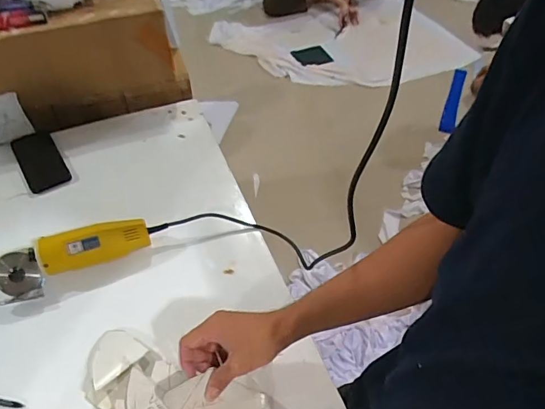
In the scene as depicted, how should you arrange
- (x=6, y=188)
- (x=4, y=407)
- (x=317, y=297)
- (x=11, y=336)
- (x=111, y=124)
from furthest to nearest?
(x=111, y=124), (x=6, y=188), (x=11, y=336), (x=4, y=407), (x=317, y=297)

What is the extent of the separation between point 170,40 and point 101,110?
0.778 feet

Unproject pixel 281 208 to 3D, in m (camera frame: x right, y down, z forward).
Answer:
(0.044, 0.033, 2.244)

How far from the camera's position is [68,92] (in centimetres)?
92.6

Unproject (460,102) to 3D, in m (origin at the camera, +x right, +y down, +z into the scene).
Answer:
(0.865, -0.457, 2.171)

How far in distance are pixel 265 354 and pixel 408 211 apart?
148.8 centimetres

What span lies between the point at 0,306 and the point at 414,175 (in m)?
1.639

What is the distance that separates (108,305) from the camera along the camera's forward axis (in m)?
0.664

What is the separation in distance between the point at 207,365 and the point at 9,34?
751mm

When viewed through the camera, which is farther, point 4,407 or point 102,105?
point 102,105

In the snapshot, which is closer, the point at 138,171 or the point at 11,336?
the point at 11,336

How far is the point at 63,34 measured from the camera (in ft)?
2.985

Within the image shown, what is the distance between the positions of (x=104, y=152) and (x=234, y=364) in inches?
23.10

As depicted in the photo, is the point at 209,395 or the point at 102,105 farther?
the point at 102,105

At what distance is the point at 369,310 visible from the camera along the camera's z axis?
497 millimetres

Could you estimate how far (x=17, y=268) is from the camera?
656 millimetres

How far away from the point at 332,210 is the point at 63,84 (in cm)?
159.3

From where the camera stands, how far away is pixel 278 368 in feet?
1.910

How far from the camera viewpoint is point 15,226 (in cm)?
79.2

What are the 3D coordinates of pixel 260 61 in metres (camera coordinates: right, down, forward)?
(-0.077, -0.853, 2.835)

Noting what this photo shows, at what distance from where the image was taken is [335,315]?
1.627 feet

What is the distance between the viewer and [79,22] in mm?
909

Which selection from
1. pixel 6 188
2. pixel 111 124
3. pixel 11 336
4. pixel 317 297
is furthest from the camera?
pixel 111 124
